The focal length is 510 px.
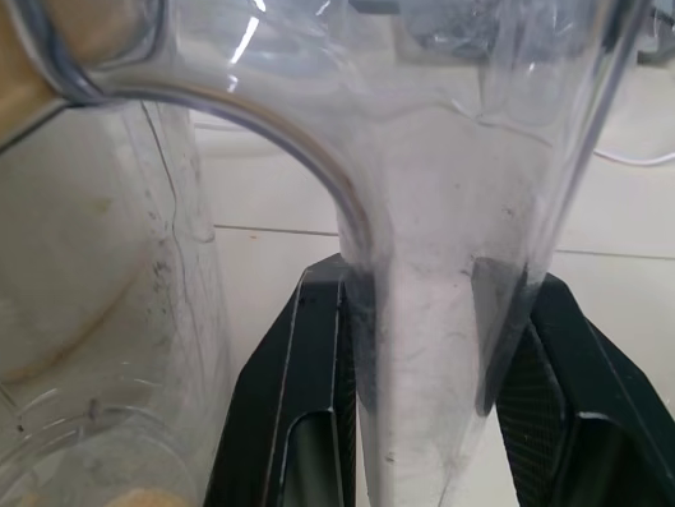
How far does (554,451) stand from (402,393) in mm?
21

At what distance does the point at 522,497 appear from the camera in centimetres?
7.4

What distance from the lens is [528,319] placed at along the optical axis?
0.224ft

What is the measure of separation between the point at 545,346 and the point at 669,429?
0.054 feet

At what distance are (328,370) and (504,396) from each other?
0.098ft

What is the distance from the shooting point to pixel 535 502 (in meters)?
0.07

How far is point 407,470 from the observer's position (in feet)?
0.28

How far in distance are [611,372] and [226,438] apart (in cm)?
4.9

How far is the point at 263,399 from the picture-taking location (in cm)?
6.1

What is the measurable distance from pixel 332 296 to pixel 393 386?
0.01 meters

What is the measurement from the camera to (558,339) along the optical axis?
2.63 inches

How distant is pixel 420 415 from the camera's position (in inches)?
2.96

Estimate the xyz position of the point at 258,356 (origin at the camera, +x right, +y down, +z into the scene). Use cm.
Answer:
(-1.0, 1.3, 6.5)

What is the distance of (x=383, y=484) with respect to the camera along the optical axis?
0.301ft

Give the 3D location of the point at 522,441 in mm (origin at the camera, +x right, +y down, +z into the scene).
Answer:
(26, 26, 71)

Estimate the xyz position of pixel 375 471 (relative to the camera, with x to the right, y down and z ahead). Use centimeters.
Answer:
(0.7, 3.8, 8.9)

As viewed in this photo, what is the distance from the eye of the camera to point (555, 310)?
0.07m
